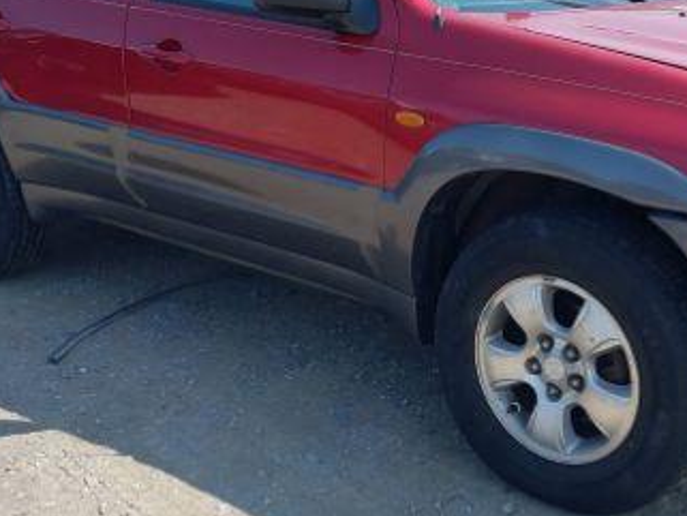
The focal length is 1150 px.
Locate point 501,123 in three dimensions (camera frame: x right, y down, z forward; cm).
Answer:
(42, -36, 304)

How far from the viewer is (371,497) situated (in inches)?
131

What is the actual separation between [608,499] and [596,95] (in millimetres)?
1074

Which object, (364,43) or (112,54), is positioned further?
(112,54)

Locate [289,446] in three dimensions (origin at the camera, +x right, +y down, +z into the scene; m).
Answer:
(-0.16, 0.58, 3.62)

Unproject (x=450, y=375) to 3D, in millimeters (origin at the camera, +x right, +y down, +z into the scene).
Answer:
(311, 340, 3340)

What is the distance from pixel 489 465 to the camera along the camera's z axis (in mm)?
3330

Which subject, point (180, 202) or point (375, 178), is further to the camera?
point (180, 202)

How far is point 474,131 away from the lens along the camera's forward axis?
3.09 m

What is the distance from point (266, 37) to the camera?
362 cm

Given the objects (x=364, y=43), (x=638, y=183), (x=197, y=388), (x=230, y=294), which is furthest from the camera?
(x=230, y=294)

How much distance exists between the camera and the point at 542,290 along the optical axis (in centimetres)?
308

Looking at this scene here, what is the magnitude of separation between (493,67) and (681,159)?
62cm

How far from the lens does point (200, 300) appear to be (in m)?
4.79

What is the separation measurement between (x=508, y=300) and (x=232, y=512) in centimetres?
97

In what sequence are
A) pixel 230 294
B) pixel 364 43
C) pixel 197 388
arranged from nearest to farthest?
pixel 364 43 < pixel 197 388 < pixel 230 294

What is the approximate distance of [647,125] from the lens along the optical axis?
2.79 metres

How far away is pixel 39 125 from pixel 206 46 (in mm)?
1032

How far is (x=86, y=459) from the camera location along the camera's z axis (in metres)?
3.58

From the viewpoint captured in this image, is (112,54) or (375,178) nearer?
(375,178)

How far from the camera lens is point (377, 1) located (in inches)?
132

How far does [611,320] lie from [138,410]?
5.55ft

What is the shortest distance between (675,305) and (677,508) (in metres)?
0.70
